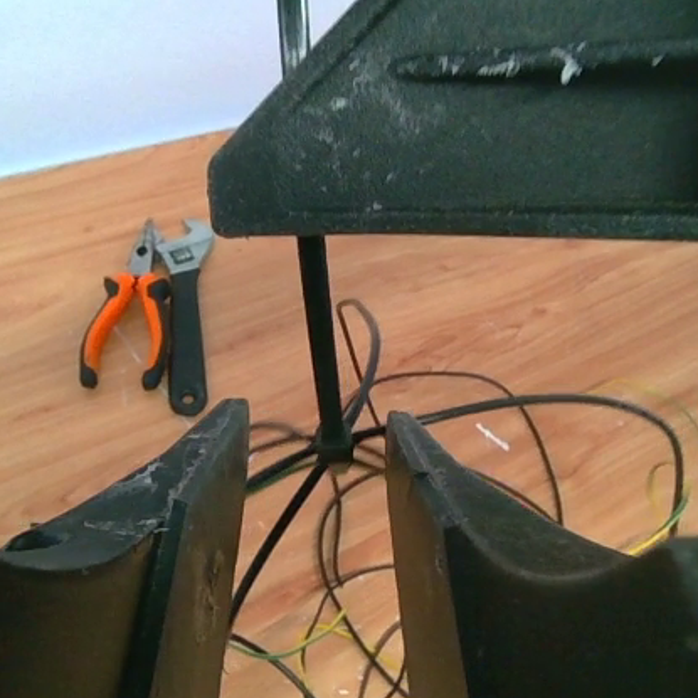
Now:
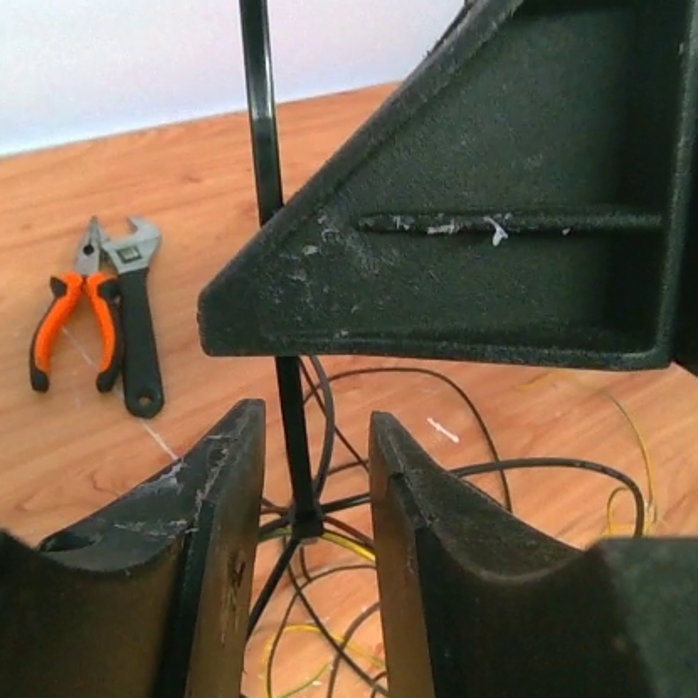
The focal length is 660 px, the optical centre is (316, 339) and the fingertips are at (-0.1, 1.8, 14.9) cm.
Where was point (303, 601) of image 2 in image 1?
[335, 603]
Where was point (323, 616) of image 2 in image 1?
[355, 621]
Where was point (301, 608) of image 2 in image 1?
[333, 609]
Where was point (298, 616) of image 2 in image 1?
[329, 617]
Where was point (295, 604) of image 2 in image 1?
[326, 605]
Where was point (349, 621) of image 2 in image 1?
[381, 628]
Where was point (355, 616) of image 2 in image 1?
[388, 624]
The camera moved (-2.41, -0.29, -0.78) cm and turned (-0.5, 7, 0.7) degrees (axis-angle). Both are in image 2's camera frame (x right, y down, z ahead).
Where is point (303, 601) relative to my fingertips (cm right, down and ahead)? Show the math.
Match in image 1: (335, 603)
Lens distortion: small
Corrected for the turn = (335, 603) rotated by (0.5, -7, -0.7) degrees = (257, 598)
Parallax in x = 257 − 303 = -46 px
Pixels from centre = 257 − 316 = -59 px
Depth = (focal length × move right − pixels from centre × move ahead) / parallax = (660 × (-2.41) − (-59) × (-0.78)) / (-46) = (-1590.6 − 46.02) / (-46) = -1636.62 / (-46) = 35.6 cm
Right of the camera = (x − centre x) × depth / focal length = (303 − 316) × 35.6 / 660 = -0.7 cm
Down from the camera = (y − centre y) × depth / focal length = (601 − 339) × 35.6 / 660 = 14.1 cm
From the fingertips = (right, down, depth) − fingertips = (-0.7, 14.1, 35.6) − (-0.1, 1.8, 14.9) = (-0.6, 12.3, 20.7) cm
Between the fingers? no
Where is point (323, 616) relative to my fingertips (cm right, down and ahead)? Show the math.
Match in image 1: (355, 621)
Lens distortion: small
Corrected for the turn = (355, 621) rotated by (0.5, -7, -0.7) degrees = (278, 614)
Parallax in x = 278 − 323 = -45 px
Pixels from centre = 278 − 316 = -38 px
Depth = (focal length × move right − pixels from centre × move ahead) / parallax = (660 × (-2.41) − (-38) × (-0.78)) / (-45) = (-1590.6 − 29.64) / (-45) = -1620.24 / (-45) = 36.0 cm
Right of the camera = (x − centre x) × depth / focal length = (323 − 316) × 36.0 / 660 = 0.4 cm
Down from the camera = (y − centre y) × depth / focal length = (616 − 339) × 36.0 / 660 = 15.1 cm
From the fingertips = (right, down, depth) − fingertips = (0.4, 15.1, 36.0) − (-0.1, 1.8, 14.9) = (0.5, 13.3, 21.1) cm
Between the fingers? no
